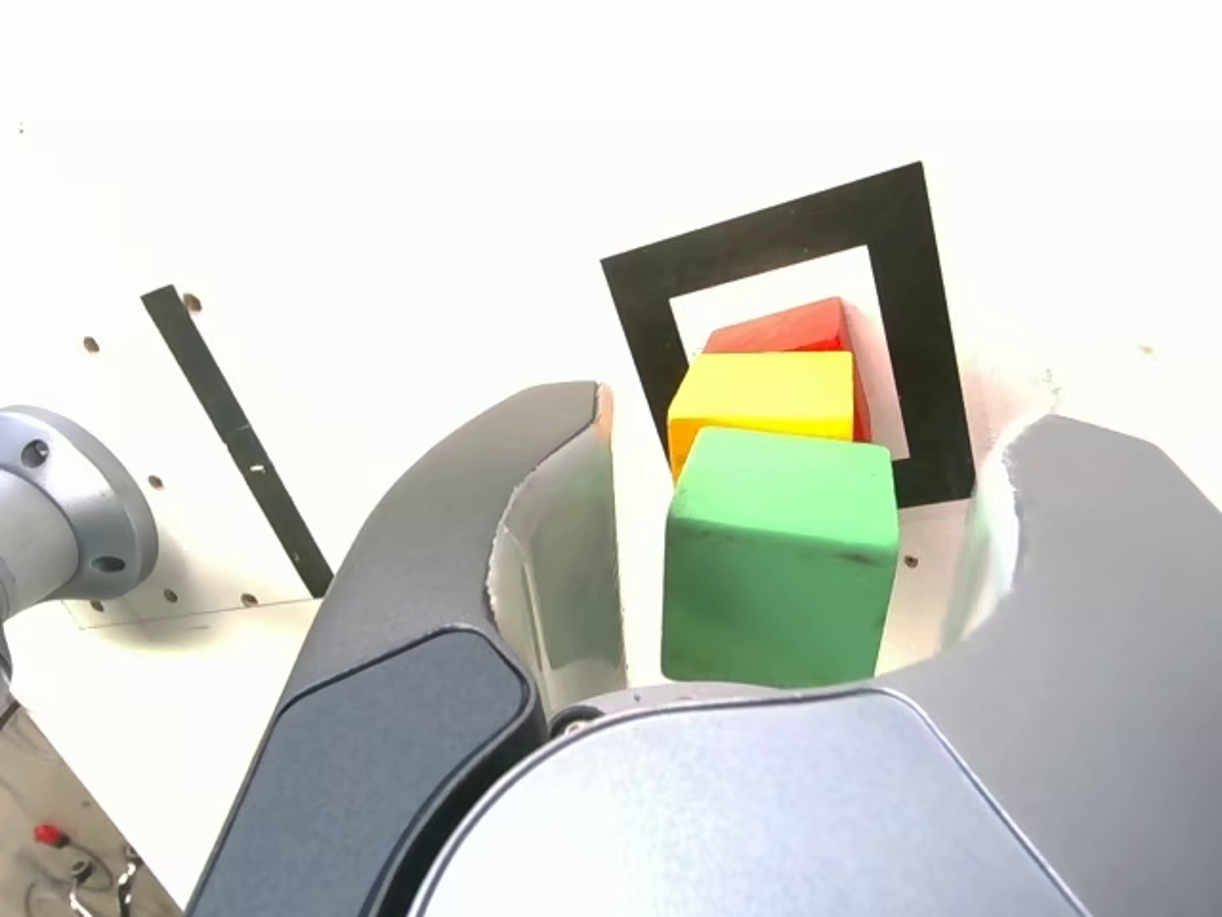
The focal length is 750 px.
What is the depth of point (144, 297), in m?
0.298
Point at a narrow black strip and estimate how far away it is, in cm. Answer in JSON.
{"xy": [239, 440], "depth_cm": 31.8}
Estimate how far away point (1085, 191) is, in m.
0.195
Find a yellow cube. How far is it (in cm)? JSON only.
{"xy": [762, 396], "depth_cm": 17.2}
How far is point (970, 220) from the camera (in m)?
0.205
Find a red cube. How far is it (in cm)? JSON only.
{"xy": [783, 331], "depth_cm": 21.2}
